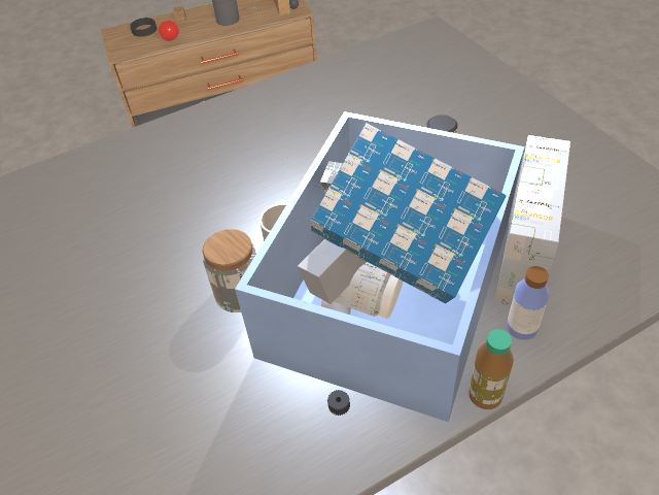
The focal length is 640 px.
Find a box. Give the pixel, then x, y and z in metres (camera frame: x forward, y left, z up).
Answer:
[534,212], at (0.911, -0.293, 0.049)

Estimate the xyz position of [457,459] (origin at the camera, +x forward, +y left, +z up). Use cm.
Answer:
(180.0, -36.1, -59.5)

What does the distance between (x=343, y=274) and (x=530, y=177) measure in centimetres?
32.4

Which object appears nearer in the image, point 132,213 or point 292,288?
point 292,288

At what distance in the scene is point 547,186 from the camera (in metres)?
0.946

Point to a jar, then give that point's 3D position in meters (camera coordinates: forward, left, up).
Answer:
(227, 265), at (0.937, 0.150, -0.026)

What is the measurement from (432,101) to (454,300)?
0.530 metres

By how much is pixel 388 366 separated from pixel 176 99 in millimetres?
1845

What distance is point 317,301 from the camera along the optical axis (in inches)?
40.44

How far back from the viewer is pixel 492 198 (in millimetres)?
840

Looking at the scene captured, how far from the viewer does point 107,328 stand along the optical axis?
102.1cm

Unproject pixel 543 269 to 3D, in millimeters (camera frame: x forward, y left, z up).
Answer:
(886, -296, -31)

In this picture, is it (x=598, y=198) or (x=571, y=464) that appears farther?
(x=571, y=464)

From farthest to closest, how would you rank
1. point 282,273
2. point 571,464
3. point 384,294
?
point 571,464 > point 282,273 > point 384,294

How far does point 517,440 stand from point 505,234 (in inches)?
37.48

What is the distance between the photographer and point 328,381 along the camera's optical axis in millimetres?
928

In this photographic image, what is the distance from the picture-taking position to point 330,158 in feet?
3.394

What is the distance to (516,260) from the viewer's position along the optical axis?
924 millimetres

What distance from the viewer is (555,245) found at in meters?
0.879

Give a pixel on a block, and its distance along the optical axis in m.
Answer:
(328, 270), 0.862 m
